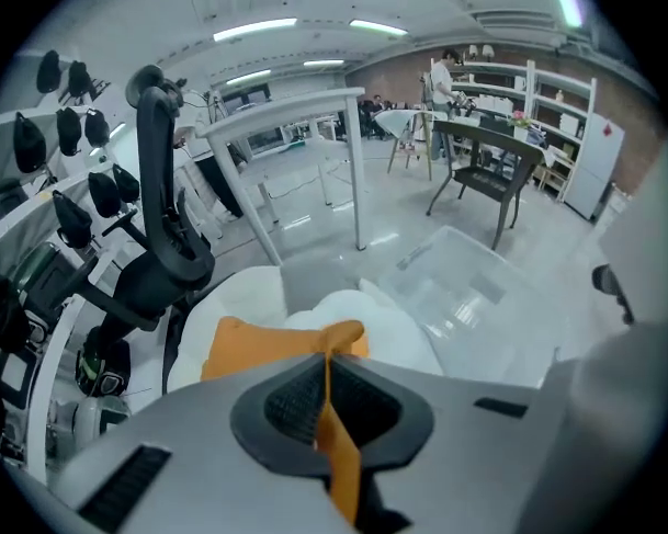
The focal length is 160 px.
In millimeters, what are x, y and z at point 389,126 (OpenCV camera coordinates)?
(569, -1399, 1339)

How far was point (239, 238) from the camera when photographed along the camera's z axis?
4.477ft

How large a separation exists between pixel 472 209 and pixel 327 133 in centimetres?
375.8

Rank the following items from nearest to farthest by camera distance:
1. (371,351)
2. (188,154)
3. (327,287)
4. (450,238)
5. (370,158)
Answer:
(371,351) → (327,287) → (450,238) → (188,154) → (370,158)

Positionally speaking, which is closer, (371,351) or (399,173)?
(371,351)

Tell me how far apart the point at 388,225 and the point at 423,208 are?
404 mm

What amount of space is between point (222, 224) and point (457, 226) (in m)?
2.280

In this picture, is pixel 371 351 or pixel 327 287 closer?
pixel 371 351

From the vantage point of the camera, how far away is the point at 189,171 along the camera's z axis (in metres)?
1.016

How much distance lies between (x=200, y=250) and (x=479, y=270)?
3.703 ft

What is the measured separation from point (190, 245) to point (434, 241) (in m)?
0.951

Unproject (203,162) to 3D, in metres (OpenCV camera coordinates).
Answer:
(-1.227, -1.013, 1.174)

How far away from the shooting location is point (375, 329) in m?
0.315

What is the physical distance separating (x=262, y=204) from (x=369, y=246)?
4.642ft

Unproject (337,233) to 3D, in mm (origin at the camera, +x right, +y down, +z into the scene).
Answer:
(24, -243, 1172)

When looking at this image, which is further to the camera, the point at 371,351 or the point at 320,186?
the point at 320,186

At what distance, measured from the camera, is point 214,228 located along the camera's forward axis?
1.388m

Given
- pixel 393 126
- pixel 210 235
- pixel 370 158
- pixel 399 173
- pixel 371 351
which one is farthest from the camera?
pixel 370 158

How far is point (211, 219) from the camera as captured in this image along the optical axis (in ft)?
4.360

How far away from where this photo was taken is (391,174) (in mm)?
1840

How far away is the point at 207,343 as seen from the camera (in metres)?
0.457

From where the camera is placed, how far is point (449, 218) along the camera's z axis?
3.683 ft

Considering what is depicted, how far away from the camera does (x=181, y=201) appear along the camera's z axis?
468mm
